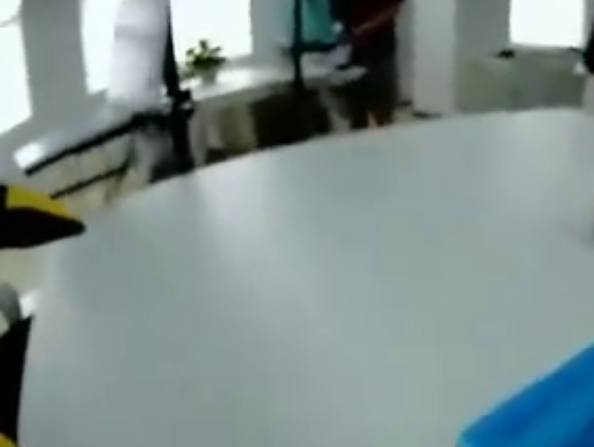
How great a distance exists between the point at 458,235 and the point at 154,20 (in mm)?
602

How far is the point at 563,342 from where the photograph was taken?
234 millimetres

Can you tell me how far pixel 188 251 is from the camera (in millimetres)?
439

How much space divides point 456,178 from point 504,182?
60mm

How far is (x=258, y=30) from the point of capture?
13.315 ft

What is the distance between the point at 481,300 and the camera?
28.9 cm

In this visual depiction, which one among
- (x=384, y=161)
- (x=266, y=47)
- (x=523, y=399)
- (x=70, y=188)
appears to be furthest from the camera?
(x=266, y=47)

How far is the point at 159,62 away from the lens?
2.178 feet

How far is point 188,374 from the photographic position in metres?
0.272

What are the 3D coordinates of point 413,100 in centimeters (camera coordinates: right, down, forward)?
(111.6, -128.9, 437.1)

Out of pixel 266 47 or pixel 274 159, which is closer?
pixel 274 159

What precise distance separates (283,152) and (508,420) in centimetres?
62.6

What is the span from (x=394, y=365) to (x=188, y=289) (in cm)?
19.8

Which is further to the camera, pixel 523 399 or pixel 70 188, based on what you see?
pixel 70 188

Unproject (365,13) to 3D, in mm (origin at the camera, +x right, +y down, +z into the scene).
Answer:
(281, -1139, 2220)

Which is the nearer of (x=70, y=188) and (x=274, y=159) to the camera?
(x=274, y=159)

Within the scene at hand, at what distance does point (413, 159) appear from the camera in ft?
2.004

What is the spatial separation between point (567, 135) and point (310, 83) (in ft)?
5.070

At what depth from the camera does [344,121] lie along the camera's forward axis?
96.07 inches

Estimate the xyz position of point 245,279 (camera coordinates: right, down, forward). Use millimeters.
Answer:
(-44, 45, 370)

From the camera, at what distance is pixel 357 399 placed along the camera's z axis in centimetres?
22.7

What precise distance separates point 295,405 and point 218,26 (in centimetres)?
426.1

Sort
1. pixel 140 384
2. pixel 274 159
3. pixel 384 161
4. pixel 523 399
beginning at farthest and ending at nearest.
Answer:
pixel 274 159
pixel 384 161
pixel 140 384
pixel 523 399
